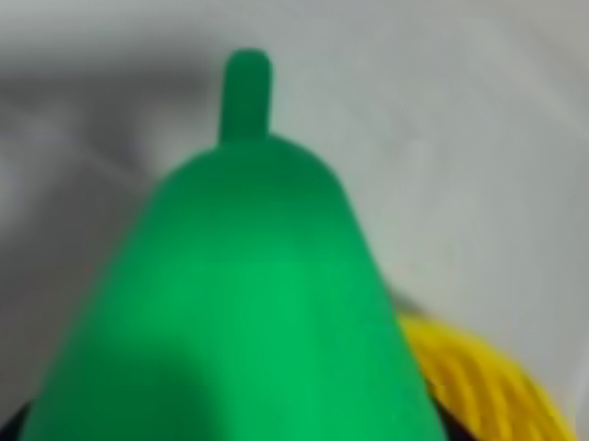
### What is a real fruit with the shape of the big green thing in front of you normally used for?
It is normally used as food.

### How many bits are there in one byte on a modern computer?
Eight bits

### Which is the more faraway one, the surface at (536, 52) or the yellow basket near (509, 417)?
the surface at (536, 52)

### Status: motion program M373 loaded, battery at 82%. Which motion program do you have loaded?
Motion program M373 is loaded.

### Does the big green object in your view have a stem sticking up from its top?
Yes, it has a short stem at its top.

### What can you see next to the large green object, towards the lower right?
A yellow, ridged object is next to the large green object.

